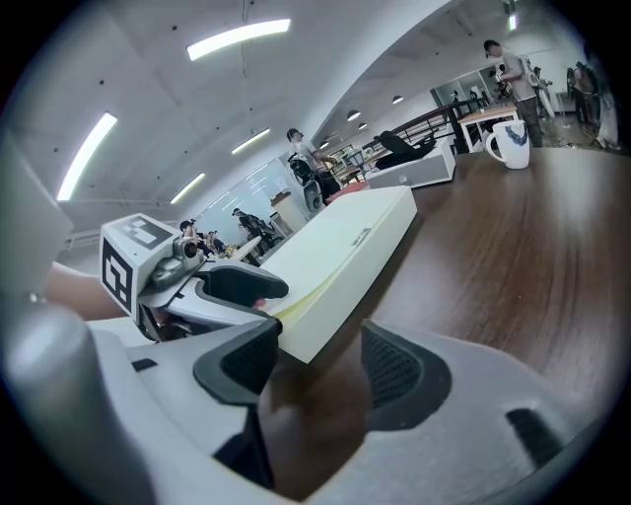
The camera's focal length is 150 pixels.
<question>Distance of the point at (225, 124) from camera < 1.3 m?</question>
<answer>no</answer>
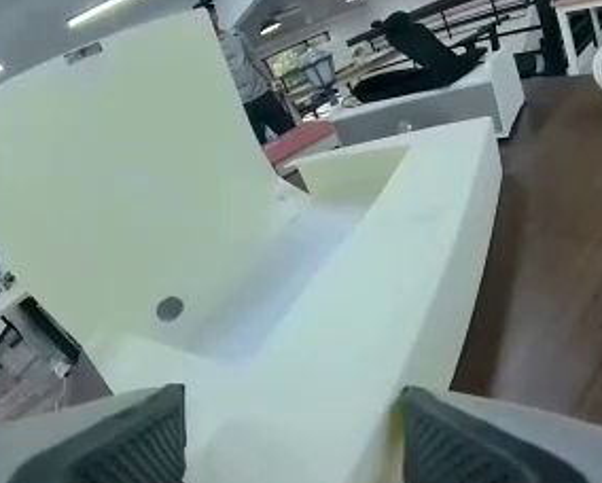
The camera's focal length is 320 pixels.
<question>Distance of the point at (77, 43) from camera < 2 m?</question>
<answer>no</answer>
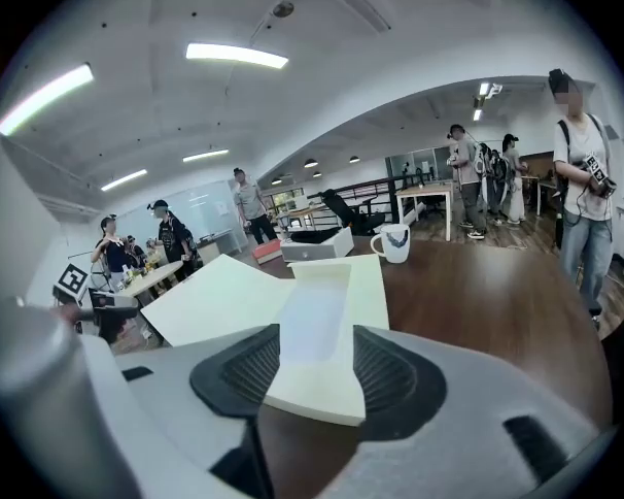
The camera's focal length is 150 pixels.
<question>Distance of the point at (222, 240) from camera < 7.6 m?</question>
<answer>yes</answer>
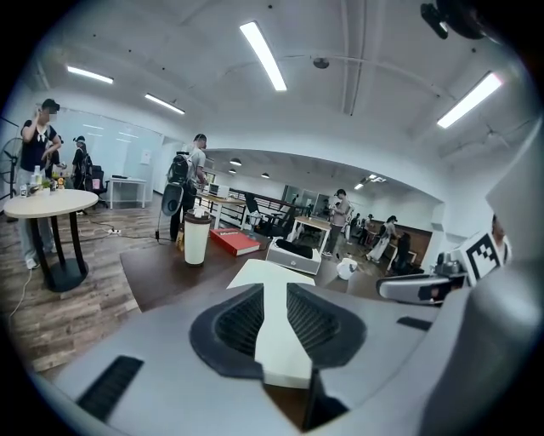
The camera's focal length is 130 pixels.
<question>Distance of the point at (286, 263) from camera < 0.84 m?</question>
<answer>yes</answer>
